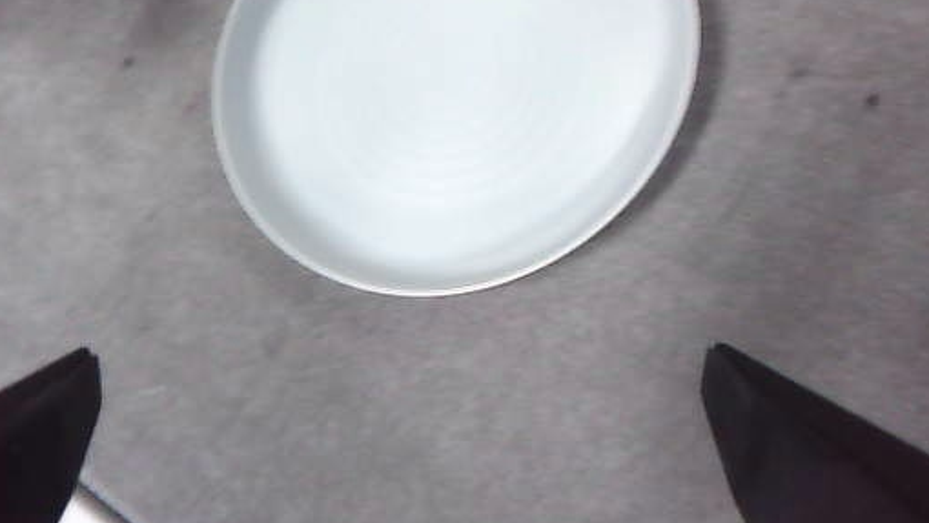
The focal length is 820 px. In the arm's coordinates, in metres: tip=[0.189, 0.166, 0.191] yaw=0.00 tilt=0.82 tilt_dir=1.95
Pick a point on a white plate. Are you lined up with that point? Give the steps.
White plate: at (456, 59)
Spot straight below the gripper: (583, 444)
Offset right in the picture ≈ -0.037 m
Offset up in the picture ≈ 0.144 m
Picture right, in the arm's axes = (cos(yaw), sin(yaw)) = (cos(0.00), sin(0.00)) = (1.000, 0.000)
Picture up, in the arm's axes = (-sin(yaw), cos(yaw)) = (0.000, 1.000)
Move = offset right * picture right + offset up * picture up = -0.037 * (1.000, 0.000) + 0.144 * (0.000, 1.000) = (-0.037, 0.144) m
New position = tip + move = (0.189, 0.166) + (-0.037, 0.144) = (0.152, 0.310) m
Length of the move = sqrt((-0.037)^2 + 0.144^2) = 0.149 m
Lined up (within 0.02 m)? 0.149 >= 0.02, so no
